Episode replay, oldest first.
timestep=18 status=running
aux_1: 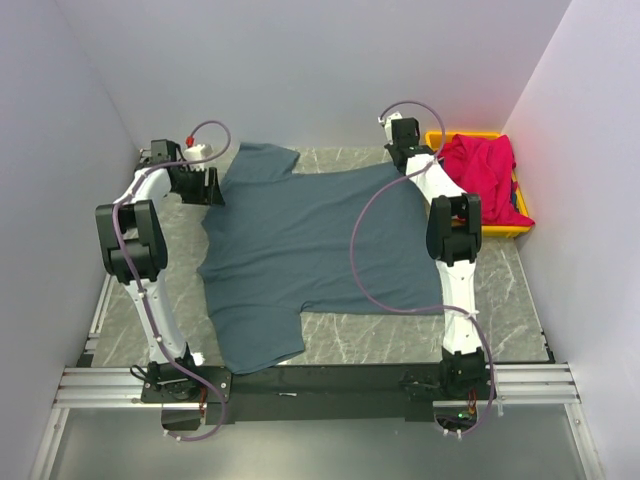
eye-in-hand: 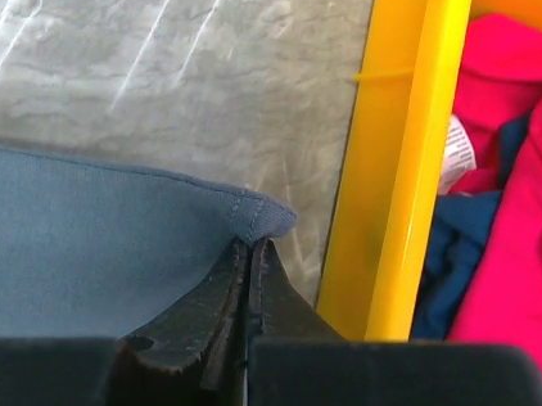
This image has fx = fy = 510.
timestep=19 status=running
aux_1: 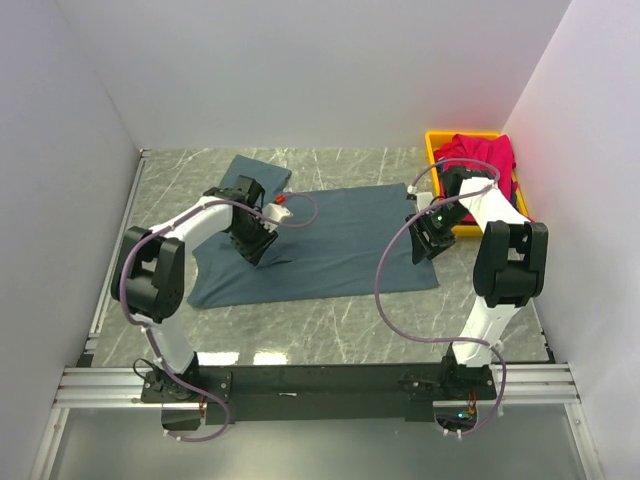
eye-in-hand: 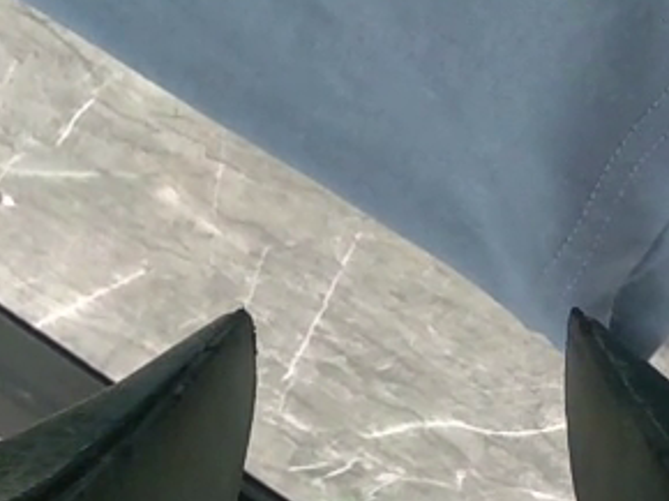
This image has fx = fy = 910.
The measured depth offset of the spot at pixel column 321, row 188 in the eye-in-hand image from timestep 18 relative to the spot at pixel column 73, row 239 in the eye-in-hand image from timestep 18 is 5.8 cm.
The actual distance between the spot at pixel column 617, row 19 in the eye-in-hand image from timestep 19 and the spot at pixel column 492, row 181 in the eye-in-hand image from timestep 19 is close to 5.4 cm.
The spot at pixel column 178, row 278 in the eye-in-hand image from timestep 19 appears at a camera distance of 30.6 cm.
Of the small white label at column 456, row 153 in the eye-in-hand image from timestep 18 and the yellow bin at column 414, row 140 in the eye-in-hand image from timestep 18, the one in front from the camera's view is the yellow bin.
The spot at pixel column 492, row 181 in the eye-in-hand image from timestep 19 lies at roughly 21.2 cm from the camera.
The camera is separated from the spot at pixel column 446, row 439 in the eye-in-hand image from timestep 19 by 29.4 cm.
